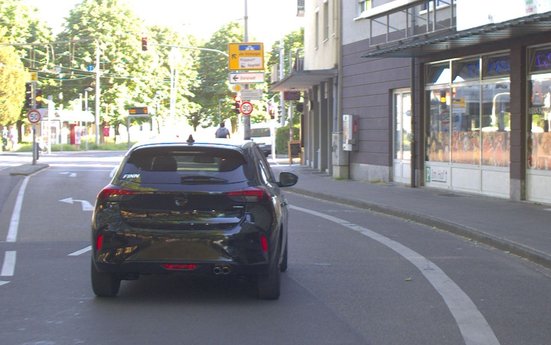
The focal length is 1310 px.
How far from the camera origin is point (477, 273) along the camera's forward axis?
48.4ft

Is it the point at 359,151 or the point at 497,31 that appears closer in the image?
the point at 497,31

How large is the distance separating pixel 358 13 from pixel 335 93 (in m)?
7.64

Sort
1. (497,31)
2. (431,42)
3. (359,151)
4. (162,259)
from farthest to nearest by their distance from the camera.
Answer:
(359,151), (431,42), (497,31), (162,259)

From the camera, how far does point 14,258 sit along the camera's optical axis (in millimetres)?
15560

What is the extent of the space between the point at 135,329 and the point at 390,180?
25.5m

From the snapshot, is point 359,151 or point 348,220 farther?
point 359,151

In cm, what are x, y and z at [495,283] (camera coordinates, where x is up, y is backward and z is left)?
(-116, -1378, -232)

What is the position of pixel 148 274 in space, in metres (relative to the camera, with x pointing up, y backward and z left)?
(-0.85, -10.89, 1.06)

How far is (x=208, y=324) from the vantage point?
1046 centimetres

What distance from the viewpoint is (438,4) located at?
26.9 meters

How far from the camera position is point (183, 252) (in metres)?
10.8

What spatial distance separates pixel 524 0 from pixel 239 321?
512 inches

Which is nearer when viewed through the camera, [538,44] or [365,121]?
[538,44]

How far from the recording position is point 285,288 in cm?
1121

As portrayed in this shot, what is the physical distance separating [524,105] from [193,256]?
1591 cm

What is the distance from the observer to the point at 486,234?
19.4 metres

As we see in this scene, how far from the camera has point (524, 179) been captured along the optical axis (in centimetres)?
2562

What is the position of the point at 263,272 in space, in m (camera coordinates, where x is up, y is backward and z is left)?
(-0.82, -10.75, 0.10)

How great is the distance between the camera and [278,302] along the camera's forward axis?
1109 cm

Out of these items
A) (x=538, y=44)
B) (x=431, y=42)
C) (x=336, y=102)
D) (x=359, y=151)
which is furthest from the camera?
(x=336, y=102)

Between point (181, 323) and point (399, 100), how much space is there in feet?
80.4

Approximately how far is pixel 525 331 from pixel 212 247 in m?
2.61
